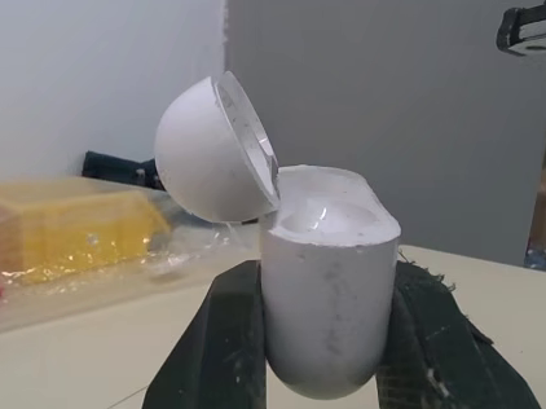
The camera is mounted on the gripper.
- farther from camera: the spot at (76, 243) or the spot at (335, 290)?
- The spot at (76, 243), it's more distant.
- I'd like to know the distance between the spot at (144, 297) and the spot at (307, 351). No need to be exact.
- roughly 42 cm
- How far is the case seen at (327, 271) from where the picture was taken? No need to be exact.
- Estimated at 7 cm.
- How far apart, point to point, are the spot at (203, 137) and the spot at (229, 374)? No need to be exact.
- They're about 3 cm apart.
